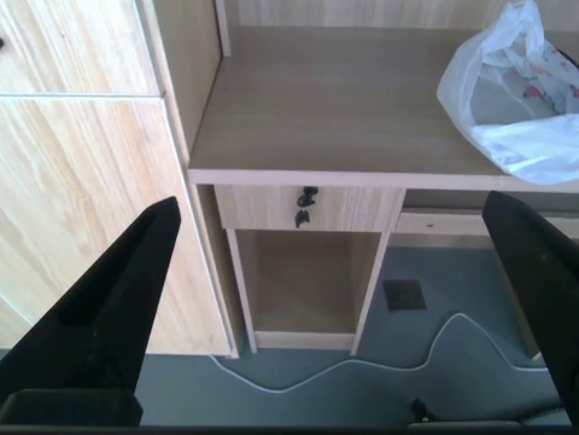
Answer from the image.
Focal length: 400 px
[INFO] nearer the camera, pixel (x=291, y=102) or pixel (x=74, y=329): Pixel (x=74, y=329)
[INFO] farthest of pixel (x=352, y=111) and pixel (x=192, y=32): Pixel (x=352, y=111)
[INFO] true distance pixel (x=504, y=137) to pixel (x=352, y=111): 0.234 m
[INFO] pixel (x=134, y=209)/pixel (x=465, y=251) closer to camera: Pixel (x=134, y=209)
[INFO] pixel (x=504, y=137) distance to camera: 0.494 m
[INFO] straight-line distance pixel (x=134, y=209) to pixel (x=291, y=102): 0.303 m
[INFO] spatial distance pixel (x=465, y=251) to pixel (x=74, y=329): 1.325 m
